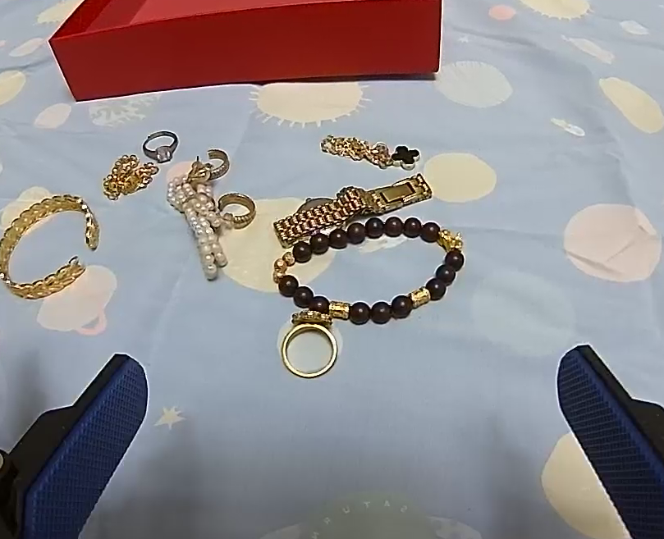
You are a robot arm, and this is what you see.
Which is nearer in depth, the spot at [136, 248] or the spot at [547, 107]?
The spot at [136, 248] is nearer the lens.
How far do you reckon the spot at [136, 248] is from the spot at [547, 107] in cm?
Somewhere around 22.9 cm.
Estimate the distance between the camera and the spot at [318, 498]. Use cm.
Somewhere near 15.4 cm.
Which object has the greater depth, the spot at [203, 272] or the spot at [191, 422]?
The spot at [203, 272] is more distant.
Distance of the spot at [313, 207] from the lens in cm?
It's about 22.2 cm away.
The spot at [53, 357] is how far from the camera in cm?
It's 18.6 cm away.
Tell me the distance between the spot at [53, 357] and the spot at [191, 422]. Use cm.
Roughly 6.9 cm in a straight line.
